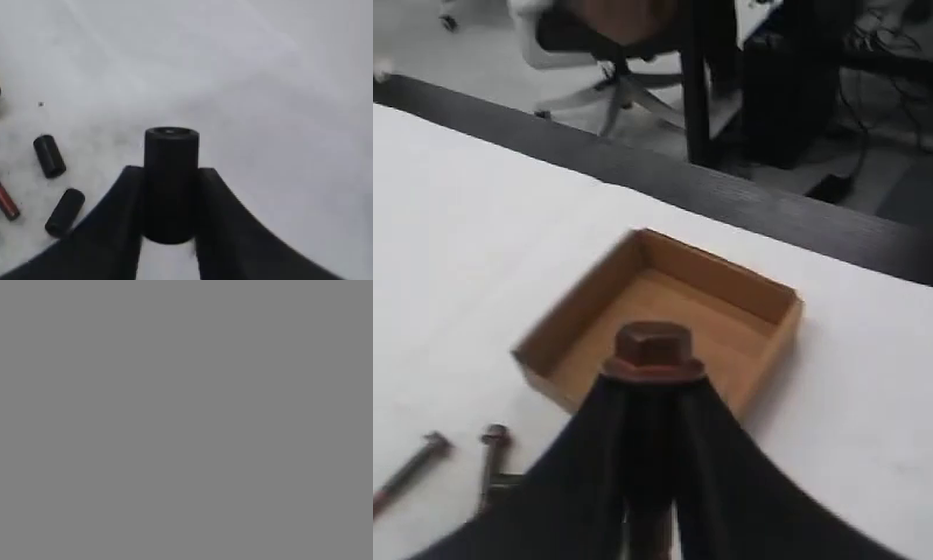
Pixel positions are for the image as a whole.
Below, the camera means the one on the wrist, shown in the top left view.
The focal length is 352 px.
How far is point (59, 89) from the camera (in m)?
0.369
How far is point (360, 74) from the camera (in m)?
0.597
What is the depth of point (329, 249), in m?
0.366
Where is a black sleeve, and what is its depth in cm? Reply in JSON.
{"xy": [172, 157], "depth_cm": 10.3}
